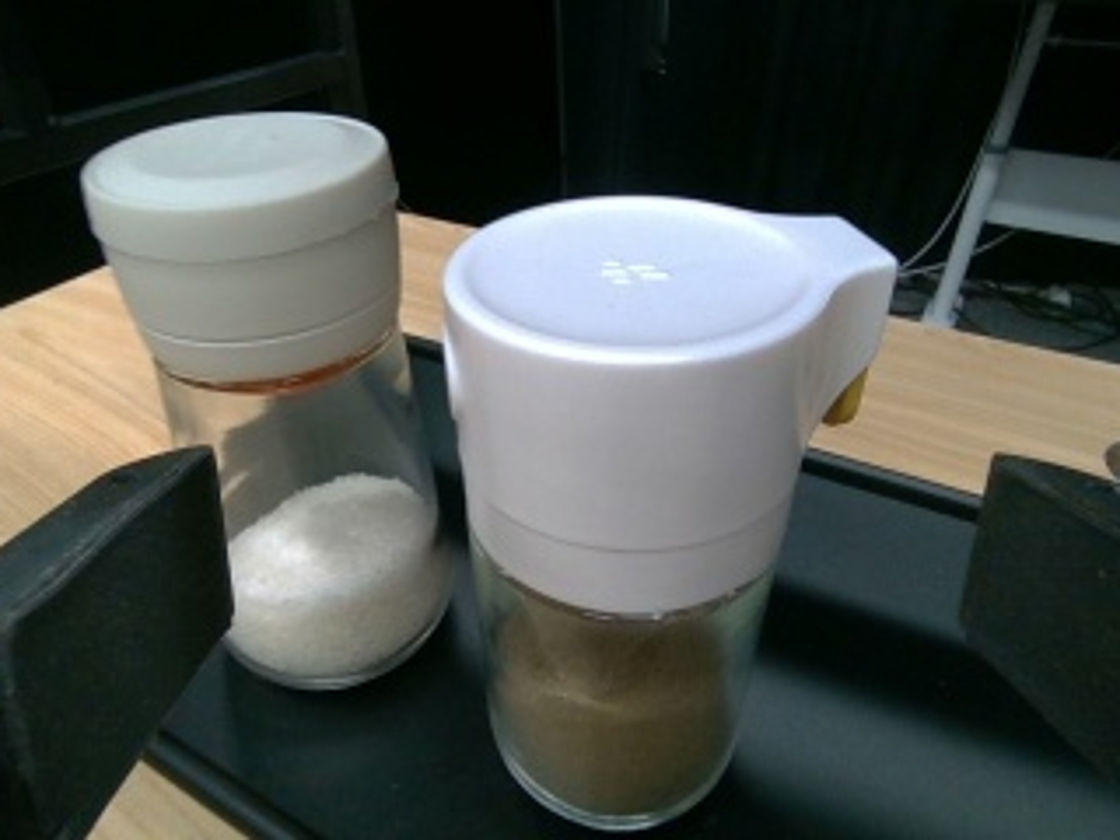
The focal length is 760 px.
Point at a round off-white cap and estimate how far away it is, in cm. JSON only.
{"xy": [239, 201], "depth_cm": 12.7}
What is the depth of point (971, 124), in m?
1.600
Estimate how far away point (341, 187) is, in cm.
13.4
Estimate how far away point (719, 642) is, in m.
0.136
